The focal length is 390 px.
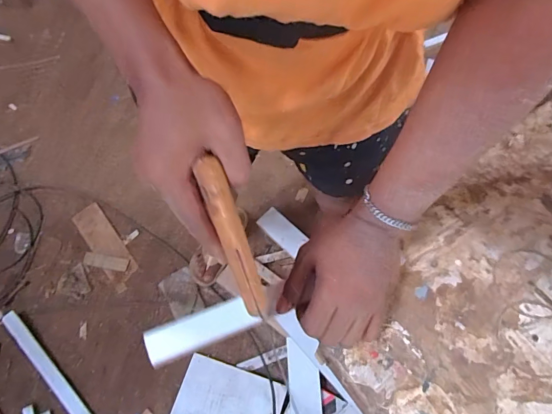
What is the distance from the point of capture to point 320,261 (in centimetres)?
37.8

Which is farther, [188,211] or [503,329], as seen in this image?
[503,329]

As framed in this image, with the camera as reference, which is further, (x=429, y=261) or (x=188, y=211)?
(x=429, y=261)

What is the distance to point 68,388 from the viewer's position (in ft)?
3.619

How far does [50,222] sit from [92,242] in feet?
0.603

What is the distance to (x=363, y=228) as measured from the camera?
38.1 cm

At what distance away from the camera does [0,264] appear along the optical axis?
129.0 centimetres

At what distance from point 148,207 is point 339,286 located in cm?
113.0

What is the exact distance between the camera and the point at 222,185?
27.8cm

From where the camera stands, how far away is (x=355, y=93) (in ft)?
1.492

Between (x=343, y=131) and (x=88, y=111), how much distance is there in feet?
4.633

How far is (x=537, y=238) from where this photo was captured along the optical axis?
17.54 inches

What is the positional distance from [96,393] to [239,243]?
1.079 metres

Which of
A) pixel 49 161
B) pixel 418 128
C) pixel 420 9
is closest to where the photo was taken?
pixel 420 9

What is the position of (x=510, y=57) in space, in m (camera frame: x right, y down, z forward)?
(0.144, -0.091, 0.252)

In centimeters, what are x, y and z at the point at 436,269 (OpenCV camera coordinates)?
(17.6, 7.0, 43.3)

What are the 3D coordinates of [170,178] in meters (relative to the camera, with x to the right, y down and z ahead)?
(-0.073, -0.019, 0.270)

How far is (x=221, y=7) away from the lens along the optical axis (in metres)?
0.273

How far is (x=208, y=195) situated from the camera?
0.277 m

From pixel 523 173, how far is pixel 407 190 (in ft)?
0.744

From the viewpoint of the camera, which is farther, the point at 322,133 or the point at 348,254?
the point at 322,133

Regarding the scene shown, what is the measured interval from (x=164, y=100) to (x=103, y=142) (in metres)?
1.418

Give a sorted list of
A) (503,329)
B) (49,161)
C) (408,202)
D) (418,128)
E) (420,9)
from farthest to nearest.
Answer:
1. (49,161)
2. (503,329)
3. (408,202)
4. (418,128)
5. (420,9)
